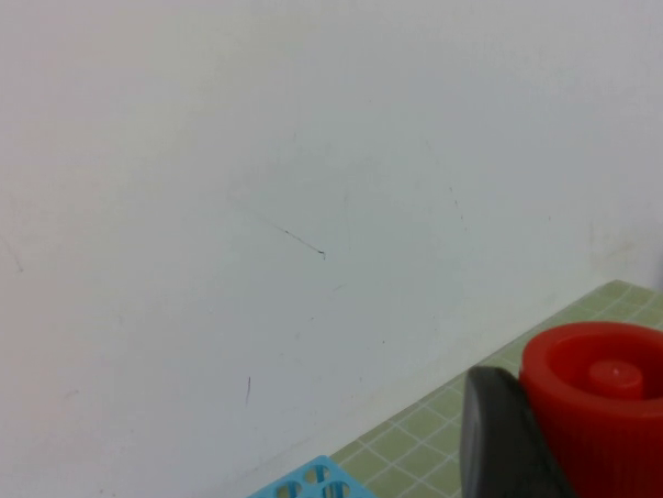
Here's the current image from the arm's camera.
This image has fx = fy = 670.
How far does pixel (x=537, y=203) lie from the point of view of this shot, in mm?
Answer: about 855mm
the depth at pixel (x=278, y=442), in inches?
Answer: about 27.0in
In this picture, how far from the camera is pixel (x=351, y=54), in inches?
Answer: about 24.6in
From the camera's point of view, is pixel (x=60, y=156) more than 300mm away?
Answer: yes
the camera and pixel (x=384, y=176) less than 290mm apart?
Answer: no
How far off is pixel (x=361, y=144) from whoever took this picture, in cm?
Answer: about 65.8cm
